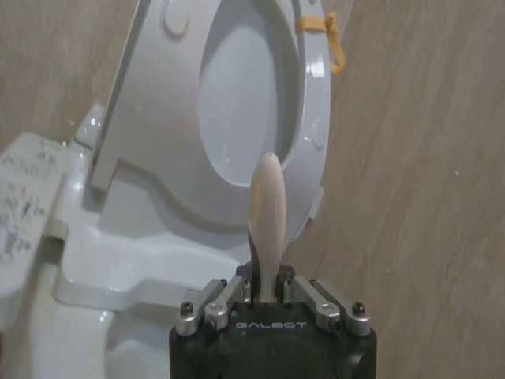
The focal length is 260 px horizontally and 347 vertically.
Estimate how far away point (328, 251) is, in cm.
82.8
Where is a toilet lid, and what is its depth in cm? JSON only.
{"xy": [211, 91], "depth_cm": 46.6}
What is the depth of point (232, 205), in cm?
45.0
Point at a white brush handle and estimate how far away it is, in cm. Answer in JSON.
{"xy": [269, 232], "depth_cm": 16.4}
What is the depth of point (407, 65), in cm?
77.1
